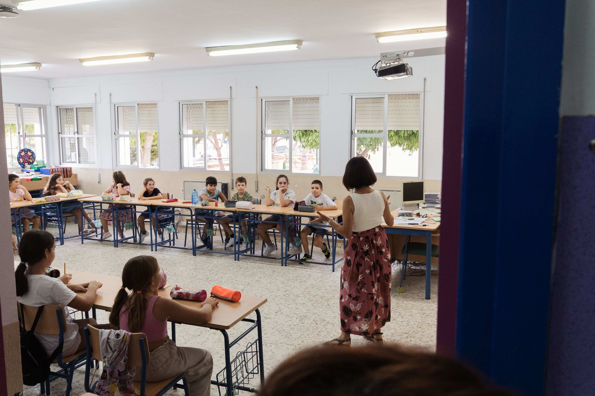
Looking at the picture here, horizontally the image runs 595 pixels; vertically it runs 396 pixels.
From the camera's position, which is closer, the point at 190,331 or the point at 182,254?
the point at 190,331

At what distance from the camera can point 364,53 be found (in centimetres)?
714

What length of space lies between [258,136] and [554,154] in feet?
26.0

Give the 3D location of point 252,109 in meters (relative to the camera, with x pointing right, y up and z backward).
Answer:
(-0.85, 1.67, -8.32)

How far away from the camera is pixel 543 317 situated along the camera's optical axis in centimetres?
60

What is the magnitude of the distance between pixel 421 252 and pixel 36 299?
394 cm

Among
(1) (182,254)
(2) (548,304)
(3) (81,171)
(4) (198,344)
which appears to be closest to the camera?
(2) (548,304)

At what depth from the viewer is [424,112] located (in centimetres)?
715

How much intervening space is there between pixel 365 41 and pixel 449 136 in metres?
5.96

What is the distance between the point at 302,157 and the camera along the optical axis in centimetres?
820

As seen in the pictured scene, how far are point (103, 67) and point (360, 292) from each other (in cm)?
722

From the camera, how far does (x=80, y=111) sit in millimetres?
10172

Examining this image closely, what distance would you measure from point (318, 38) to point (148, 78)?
4.63 meters

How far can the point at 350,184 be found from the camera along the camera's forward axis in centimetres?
336

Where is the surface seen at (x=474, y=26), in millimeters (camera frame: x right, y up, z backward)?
(233, 227, -584)

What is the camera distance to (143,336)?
2.30 m

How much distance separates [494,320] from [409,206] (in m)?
5.90

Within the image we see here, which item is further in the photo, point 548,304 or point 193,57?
point 193,57

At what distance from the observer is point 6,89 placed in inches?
367

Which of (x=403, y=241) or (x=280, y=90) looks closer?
(x=403, y=241)

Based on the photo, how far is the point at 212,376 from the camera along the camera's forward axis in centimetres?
331

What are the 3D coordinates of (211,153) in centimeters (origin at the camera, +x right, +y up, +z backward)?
(-173, 89, -891)

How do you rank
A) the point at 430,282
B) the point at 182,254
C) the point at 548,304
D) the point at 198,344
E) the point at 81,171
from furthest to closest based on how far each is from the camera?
1. the point at 81,171
2. the point at 182,254
3. the point at 430,282
4. the point at 198,344
5. the point at 548,304
